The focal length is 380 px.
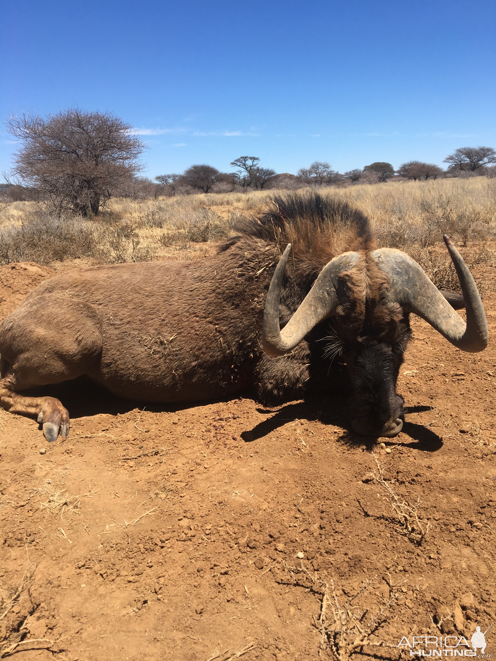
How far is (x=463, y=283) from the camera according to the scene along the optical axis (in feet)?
8.24

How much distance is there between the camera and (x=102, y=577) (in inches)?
87.8

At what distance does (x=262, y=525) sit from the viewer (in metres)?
2.44

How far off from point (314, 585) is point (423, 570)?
0.59 m

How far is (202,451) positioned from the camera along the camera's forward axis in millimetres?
3322

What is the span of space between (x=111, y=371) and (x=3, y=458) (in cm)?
118

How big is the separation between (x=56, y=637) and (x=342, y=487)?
183 centimetres

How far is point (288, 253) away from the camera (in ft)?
9.91

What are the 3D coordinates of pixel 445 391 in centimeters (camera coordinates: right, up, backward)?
(190, -59, -363)

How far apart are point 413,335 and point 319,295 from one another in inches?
98.4

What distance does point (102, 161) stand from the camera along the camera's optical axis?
61.4ft

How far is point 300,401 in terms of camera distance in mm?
3848

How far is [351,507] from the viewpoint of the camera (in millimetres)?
2451

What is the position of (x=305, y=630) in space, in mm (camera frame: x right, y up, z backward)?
(281, -1459, -1841)

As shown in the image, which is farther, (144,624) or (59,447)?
(59,447)

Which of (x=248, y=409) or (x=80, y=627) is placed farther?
(x=248, y=409)

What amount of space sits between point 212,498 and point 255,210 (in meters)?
3.09

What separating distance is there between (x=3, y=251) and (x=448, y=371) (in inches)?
366

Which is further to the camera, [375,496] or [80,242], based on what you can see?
[80,242]

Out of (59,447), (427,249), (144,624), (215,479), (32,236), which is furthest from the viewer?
(32,236)

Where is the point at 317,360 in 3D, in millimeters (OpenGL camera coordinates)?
(677, -293, -3688)

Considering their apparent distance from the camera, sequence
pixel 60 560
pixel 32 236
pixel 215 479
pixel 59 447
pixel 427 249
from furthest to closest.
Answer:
pixel 32 236 > pixel 427 249 > pixel 59 447 > pixel 215 479 > pixel 60 560

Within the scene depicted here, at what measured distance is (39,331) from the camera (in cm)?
368
